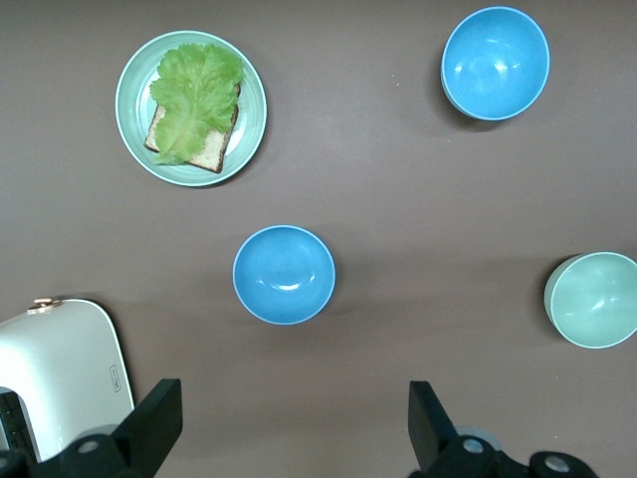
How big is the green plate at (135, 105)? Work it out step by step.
Physical size ≈ 20.1 cm
Edges: (191, 31), (191, 185)
Size in pixels = 185 - 31 = 154 px
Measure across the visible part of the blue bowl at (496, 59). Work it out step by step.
Physical size ≈ 12.9 cm
Edges: (442, 63), (548, 63)
Size in pixels = 548 - 442 = 106 px
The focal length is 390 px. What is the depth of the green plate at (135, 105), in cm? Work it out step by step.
Distance = focal length * physical size / size in pixels = 390 * 20.1 / 154 = 50.9 cm
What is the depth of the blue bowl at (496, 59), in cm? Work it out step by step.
Distance = focal length * physical size / size in pixels = 390 * 12.9 / 106 = 47.5 cm
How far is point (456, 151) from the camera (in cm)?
53.9
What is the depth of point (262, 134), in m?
0.518
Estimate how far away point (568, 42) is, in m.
0.521
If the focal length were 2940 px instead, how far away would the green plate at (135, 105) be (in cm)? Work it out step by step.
Distance = focal length * physical size / size in pixels = 2940 * 20.1 / 154 = 383.7 cm
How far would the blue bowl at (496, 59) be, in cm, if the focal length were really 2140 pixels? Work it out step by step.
Distance = focal length * physical size / size in pixels = 2140 * 12.9 / 106 = 260.4 cm
